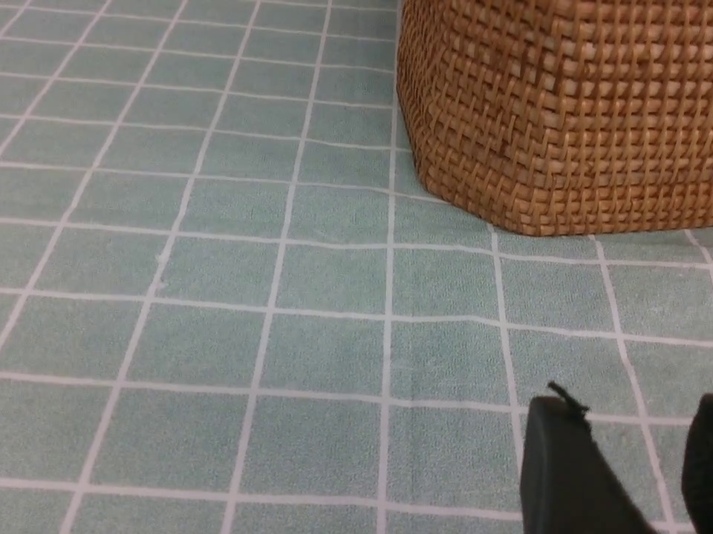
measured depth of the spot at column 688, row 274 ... 29.9cm.
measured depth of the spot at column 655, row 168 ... 28.8cm.
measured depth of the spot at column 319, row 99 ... 38.4cm.
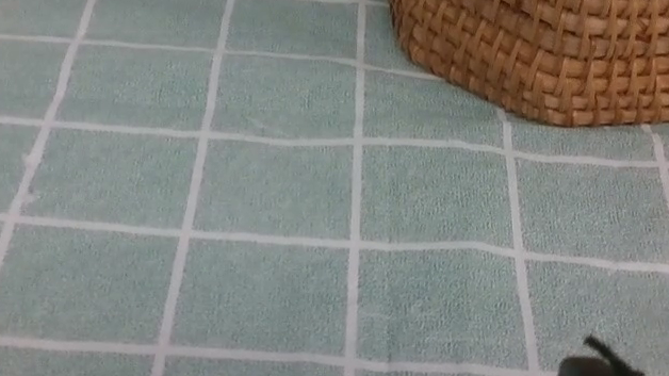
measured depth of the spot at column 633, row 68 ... 29.7cm.
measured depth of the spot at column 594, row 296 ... 26.5cm.
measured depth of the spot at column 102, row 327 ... 24.5cm.
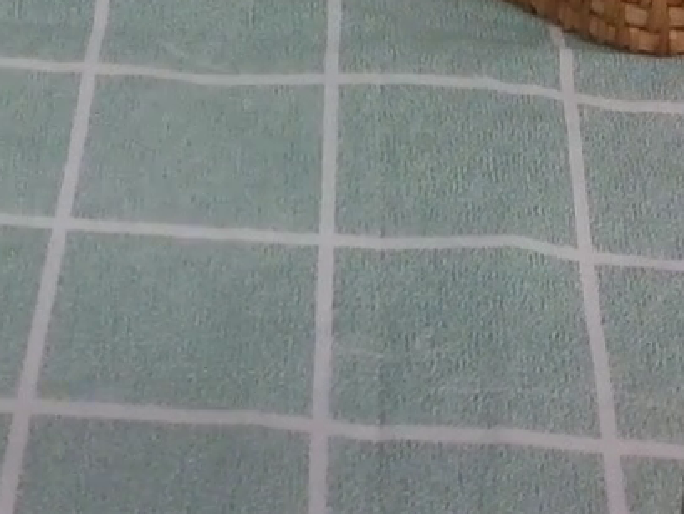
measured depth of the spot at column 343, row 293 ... 26.4cm.
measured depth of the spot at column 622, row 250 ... 27.7cm.
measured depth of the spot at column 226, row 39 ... 30.4cm.
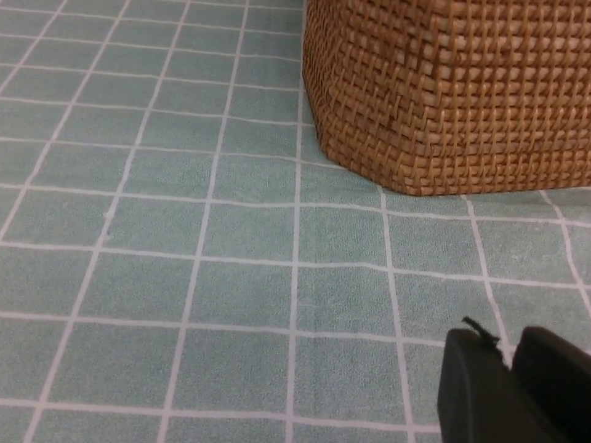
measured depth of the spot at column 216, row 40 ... 42.3cm.
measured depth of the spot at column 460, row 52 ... 25.7cm.
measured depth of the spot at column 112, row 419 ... 20.8cm.
